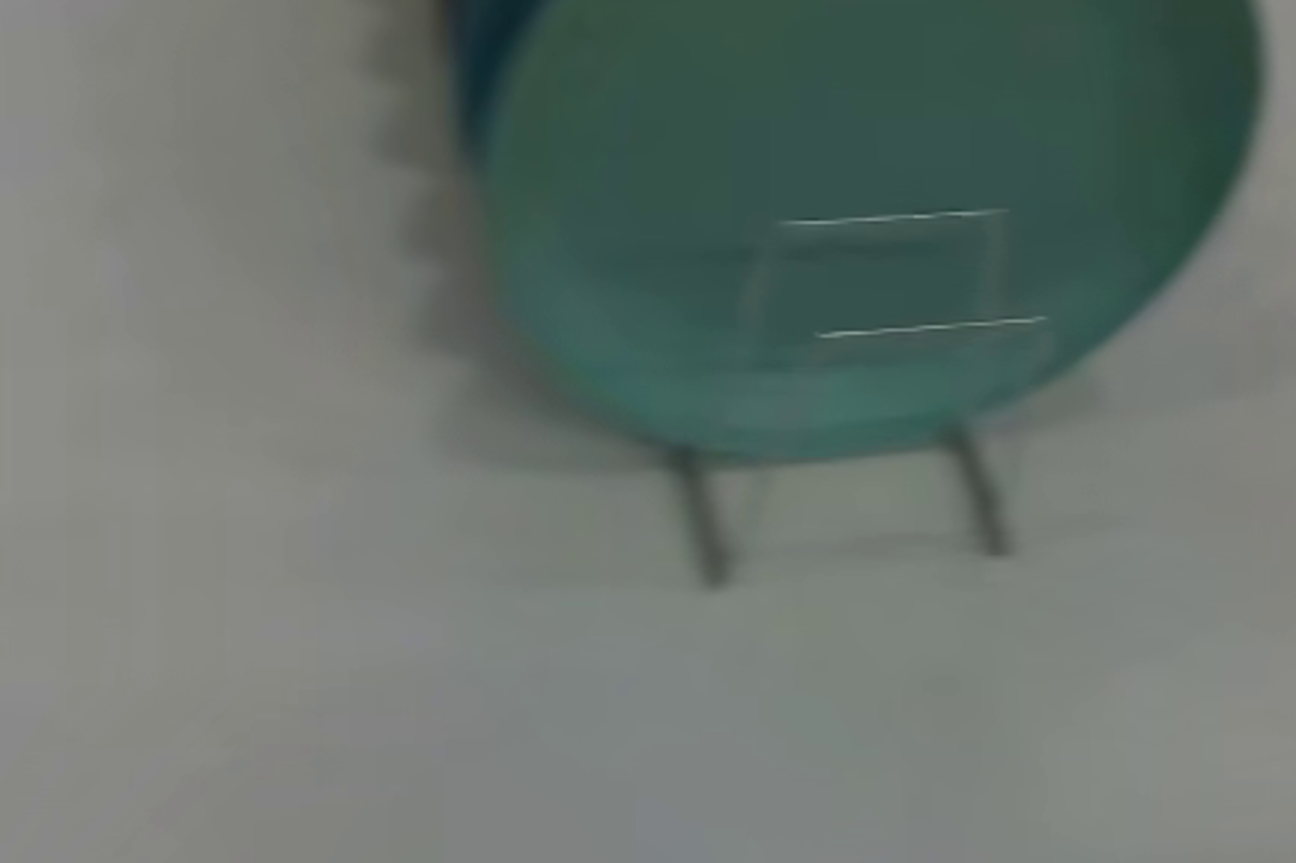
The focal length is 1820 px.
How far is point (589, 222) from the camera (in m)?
0.466
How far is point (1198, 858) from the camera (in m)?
0.490
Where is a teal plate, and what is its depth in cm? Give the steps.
Location: (828, 186)
Endpoints: (485, 195), (1228, 195)
Apparent size = 1228 − 485 = 743 px
Real size ≈ 19.5 cm
Depth = focal length × real size / apparent size = 1820 × 19.5 / 743 = 47.8 cm
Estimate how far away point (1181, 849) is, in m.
0.490
